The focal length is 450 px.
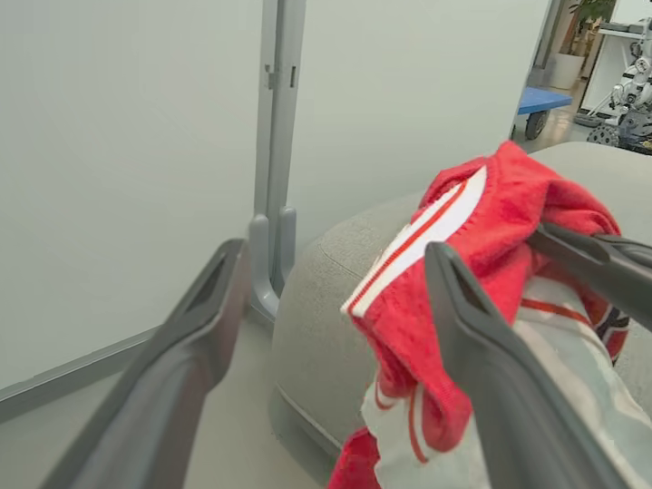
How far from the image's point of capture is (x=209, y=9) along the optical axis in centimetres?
58.0

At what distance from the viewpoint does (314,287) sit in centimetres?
53.6

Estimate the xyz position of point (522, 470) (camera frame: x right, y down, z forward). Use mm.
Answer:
(28, 32, 62)

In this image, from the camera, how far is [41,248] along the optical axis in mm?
554

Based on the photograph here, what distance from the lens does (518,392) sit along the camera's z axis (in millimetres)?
70

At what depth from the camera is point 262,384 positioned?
76.6 centimetres

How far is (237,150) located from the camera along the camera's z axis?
2.334 ft

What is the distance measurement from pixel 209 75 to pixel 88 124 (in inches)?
7.09

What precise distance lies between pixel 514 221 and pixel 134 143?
552 millimetres

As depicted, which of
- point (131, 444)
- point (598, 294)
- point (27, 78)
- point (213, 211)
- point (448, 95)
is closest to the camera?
point (131, 444)

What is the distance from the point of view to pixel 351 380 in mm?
501

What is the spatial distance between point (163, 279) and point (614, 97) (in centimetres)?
263.5

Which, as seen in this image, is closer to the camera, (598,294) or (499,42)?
(598,294)

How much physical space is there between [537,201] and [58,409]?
75.0cm

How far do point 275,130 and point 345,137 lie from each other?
180 mm

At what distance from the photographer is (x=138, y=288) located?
0.687 m

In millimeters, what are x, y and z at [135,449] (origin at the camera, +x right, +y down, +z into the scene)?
(-26, 28, 61)

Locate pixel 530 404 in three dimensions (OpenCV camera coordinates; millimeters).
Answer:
(31, 24, 68)

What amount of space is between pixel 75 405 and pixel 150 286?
21.2 cm

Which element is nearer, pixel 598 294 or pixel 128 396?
pixel 128 396

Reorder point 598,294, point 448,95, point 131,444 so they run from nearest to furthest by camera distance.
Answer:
1. point 131,444
2. point 598,294
3. point 448,95

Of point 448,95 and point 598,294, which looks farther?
point 448,95

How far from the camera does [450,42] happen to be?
0.983 metres
